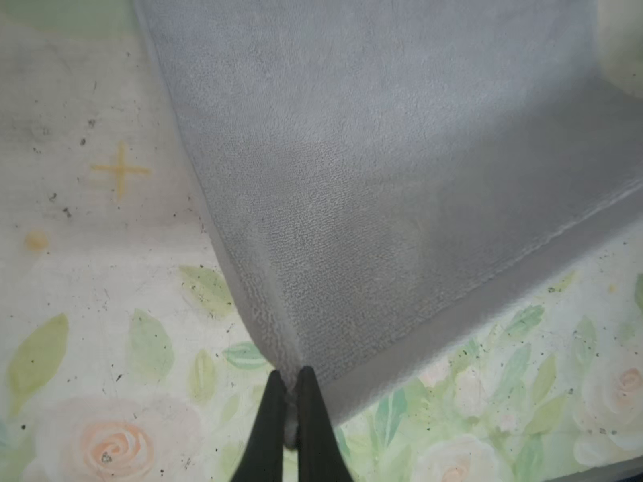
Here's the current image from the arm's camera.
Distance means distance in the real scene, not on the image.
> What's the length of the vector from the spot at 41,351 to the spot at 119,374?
Between the spot at 41,351 and the spot at 119,374, the distance is 4.8 cm.
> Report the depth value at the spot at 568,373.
The range from the camera to the spot at 568,373 is 27.6 cm.
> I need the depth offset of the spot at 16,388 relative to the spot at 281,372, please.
The spot at 16,388 is farther from the camera than the spot at 281,372 by 6.0 cm.
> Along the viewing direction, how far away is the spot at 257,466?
From the viewpoint of this photo, the spot at 257,466 is 5.8 cm away.
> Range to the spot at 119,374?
The distance from the camera to the spot at 119,374 is 16.7 cm.
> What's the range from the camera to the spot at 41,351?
Looking through the camera, the spot at 41,351 is about 15.2 cm away.
